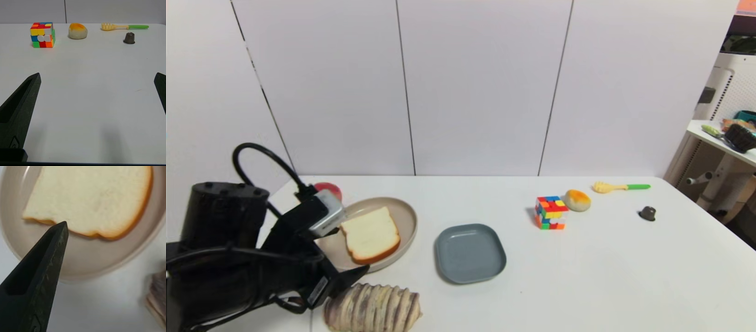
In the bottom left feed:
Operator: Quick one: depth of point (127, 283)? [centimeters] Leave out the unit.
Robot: 22.1
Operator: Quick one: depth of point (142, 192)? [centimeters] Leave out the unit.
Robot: 20.4
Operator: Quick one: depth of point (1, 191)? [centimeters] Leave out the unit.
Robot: 27.6
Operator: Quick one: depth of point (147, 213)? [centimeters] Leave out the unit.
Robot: 21.6
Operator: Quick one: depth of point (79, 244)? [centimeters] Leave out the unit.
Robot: 24.8
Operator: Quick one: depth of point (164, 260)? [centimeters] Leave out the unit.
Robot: 20.7
